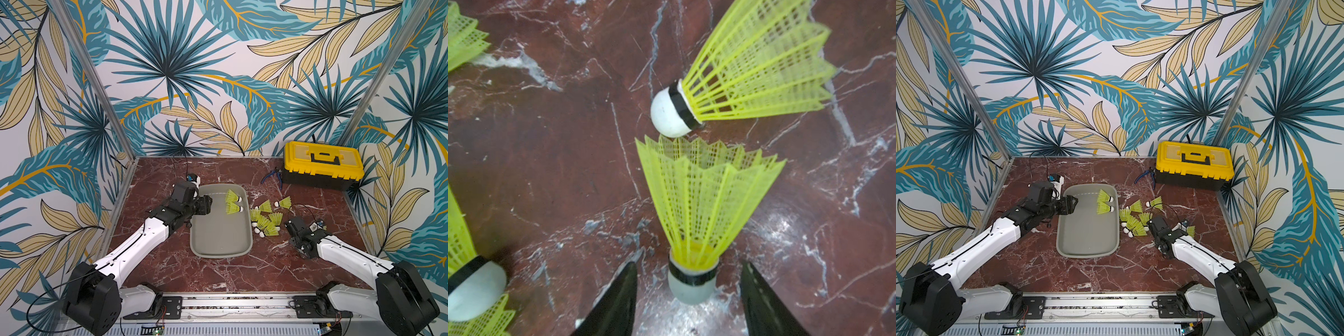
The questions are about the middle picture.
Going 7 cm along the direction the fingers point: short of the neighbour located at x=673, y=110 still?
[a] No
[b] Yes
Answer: a
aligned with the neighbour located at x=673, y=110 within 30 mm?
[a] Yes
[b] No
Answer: b
